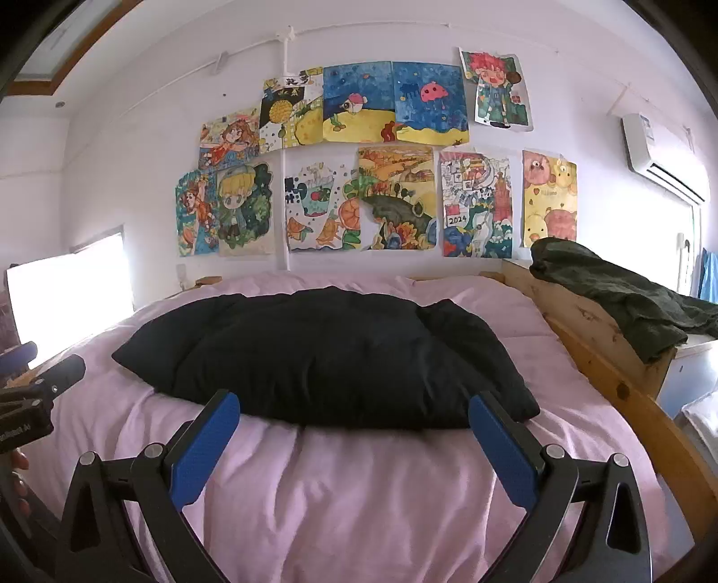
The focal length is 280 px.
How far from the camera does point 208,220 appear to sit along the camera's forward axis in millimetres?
982

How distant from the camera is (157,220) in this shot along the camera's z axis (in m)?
1.027

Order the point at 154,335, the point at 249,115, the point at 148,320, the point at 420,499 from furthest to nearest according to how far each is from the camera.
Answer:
the point at 249,115 > the point at 148,320 > the point at 154,335 > the point at 420,499

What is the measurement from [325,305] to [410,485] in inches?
9.54

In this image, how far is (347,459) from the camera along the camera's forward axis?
0.752 ft

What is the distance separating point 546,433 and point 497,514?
0.364 ft

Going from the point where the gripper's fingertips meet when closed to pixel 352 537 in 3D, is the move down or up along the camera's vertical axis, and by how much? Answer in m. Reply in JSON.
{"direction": "down", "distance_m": 0.130}

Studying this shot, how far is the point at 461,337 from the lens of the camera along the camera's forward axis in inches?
12.28

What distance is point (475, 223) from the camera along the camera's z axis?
83.4cm

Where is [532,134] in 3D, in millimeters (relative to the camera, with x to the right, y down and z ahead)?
(637, -643, 682)

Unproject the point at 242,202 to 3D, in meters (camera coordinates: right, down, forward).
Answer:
(-0.431, -0.424, 0.937)

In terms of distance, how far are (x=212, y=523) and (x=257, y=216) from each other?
98.8 centimetres

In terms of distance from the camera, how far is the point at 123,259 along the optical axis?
3.761 ft

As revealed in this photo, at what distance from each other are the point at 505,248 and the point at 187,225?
50.22 inches

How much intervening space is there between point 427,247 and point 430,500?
0.824 m

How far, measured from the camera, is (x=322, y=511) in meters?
0.178

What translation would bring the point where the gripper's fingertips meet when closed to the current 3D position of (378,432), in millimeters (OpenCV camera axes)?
(22, 84, 131)

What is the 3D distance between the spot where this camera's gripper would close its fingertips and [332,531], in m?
0.135

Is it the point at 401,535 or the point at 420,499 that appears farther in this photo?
the point at 420,499

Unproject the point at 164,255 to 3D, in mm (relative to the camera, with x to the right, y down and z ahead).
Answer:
(-914, -277, 1076)

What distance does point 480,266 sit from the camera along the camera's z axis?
2.873 ft

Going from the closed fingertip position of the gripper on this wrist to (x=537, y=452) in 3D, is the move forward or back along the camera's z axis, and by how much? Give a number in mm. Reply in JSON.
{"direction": "back", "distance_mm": 65}

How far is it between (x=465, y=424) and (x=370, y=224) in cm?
78.2

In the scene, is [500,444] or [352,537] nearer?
[500,444]

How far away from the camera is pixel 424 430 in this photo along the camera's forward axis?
25.0cm

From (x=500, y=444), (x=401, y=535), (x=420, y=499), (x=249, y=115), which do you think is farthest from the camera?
(x=249, y=115)

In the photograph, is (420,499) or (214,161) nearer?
(420,499)
